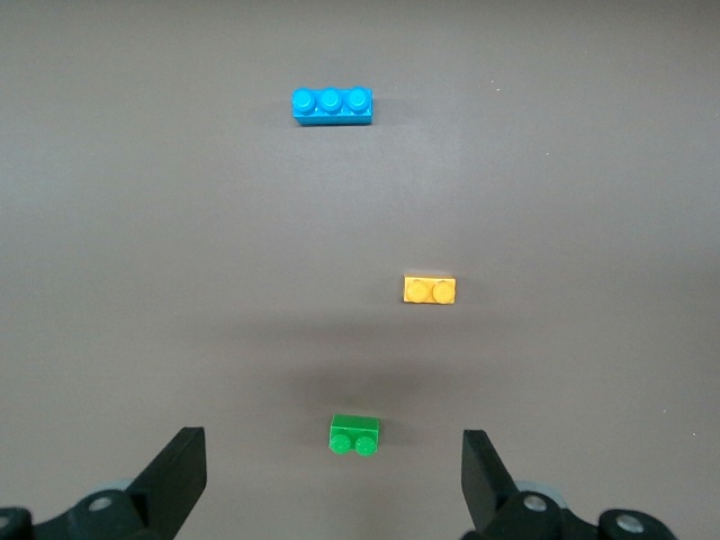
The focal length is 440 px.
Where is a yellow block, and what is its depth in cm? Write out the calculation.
Location: (423, 289)
Edges: (404, 289), (455, 289)
Apparent size = 455 - 404 = 51 px
True size ≈ 6.2 cm
Distance = focal length · true size / apparent size = 440 · 6.2 / 51 = 53.5 cm
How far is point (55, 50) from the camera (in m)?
0.552
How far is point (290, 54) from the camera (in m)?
0.545
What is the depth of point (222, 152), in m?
0.562
